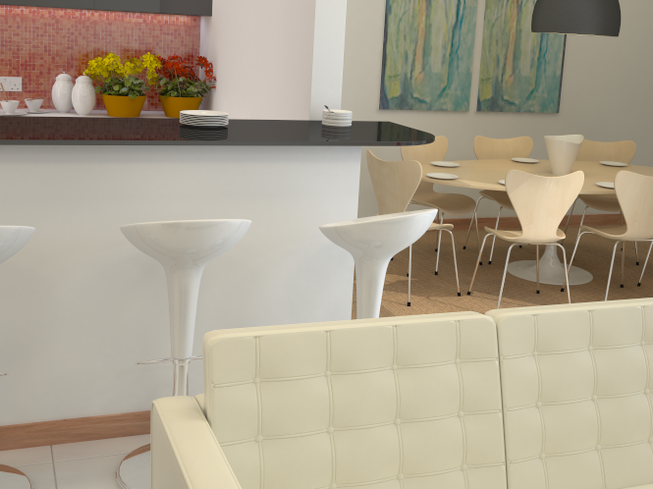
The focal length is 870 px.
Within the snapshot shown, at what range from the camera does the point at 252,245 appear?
3559 millimetres

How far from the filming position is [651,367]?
252 cm

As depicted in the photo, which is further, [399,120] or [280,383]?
[399,120]

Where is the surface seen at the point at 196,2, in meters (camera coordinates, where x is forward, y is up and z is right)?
(5.92, 1.68, -0.90)

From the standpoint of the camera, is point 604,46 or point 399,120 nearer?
point 399,120

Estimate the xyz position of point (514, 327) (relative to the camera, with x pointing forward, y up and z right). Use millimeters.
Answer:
(2363, -221, 504)

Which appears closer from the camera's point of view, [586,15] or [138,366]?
[138,366]

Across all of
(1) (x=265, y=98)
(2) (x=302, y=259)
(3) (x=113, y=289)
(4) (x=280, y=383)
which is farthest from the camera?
(1) (x=265, y=98)

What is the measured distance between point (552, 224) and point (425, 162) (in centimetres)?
144

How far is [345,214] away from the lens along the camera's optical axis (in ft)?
12.0

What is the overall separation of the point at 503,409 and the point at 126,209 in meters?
1.69

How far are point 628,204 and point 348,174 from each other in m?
2.49

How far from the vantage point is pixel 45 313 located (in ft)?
10.9

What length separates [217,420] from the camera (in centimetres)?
207

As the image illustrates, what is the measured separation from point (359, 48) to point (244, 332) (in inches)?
198

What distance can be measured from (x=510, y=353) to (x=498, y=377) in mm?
72

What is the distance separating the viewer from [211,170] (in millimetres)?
3419

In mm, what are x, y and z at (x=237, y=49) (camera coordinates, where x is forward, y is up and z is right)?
(5381, 1223, -562)

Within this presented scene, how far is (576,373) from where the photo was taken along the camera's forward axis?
7.96 ft

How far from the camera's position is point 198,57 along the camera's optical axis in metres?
6.13

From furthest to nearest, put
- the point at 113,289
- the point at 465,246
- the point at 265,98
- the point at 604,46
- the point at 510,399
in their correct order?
the point at 604,46, the point at 465,246, the point at 265,98, the point at 113,289, the point at 510,399

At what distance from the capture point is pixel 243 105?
529 cm

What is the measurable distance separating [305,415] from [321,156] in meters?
1.62
